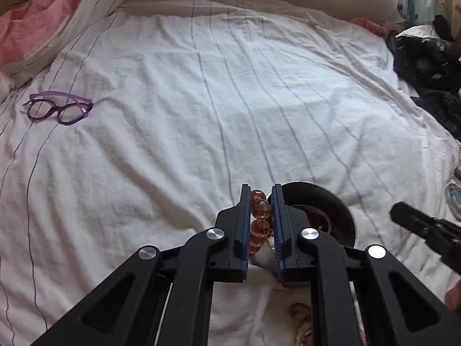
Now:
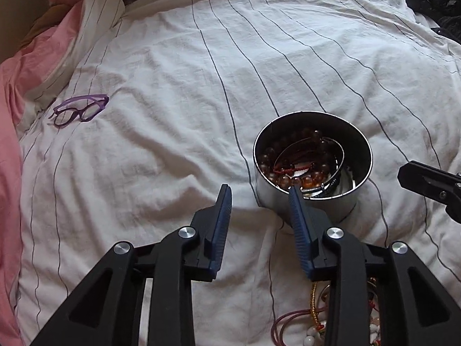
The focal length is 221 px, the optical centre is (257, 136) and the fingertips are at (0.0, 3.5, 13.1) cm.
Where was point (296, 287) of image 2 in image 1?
[282, 333]
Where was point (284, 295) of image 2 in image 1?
[272, 339]
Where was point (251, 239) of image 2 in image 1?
[246, 294]
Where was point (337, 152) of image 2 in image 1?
[324, 224]
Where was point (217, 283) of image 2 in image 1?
[217, 332]
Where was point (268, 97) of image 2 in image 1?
[262, 151]
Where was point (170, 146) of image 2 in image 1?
[168, 192]
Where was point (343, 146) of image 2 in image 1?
[330, 218]
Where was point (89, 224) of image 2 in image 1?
[72, 259]
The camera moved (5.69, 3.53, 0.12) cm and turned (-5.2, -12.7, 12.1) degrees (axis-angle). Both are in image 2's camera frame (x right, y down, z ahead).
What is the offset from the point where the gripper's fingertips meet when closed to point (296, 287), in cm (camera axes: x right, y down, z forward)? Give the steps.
Match in image 1: (282, 333)
Lens distortion: too large to triangulate
Estimated depth ≈ 13.4 cm
Right of the camera ≈ 2.9 cm
Down from the camera ≈ 11.2 cm
From the fingertips = (right, down, depth) - fingertips = (2.9, 11.2, 13.4) - (0.0, 3.5, 13.1) = (2.9, 7.7, 0.3) cm
Between the fingers? no
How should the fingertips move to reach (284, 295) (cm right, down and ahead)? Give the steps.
Match in image 1: (272, 339)
Lens distortion: too large to triangulate
Estimated depth ≈ 13.0 cm
Right of the camera ≈ 1.9 cm
Down from the camera ≈ 11.6 cm
From the fingertips = (right, down, depth) - fingertips = (1.9, 11.6, 13.0) - (0.0, 3.5, 13.1) = (1.9, 8.1, -0.1) cm
Between the fingers? no
